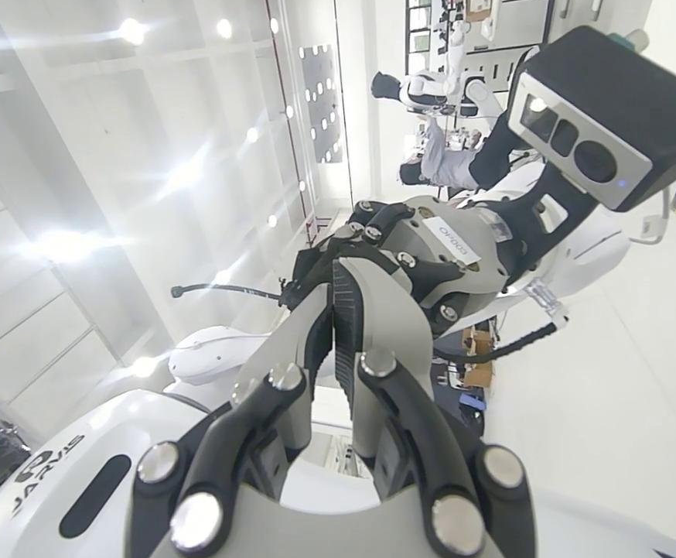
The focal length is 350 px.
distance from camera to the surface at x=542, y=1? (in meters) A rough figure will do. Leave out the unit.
2.85
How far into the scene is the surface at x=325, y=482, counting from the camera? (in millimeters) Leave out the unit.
333
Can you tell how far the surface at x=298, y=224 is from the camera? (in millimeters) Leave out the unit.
7563
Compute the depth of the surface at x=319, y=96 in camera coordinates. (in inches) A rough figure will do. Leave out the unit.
268
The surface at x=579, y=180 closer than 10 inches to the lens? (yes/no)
yes
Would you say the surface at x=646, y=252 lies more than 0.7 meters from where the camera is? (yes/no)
yes
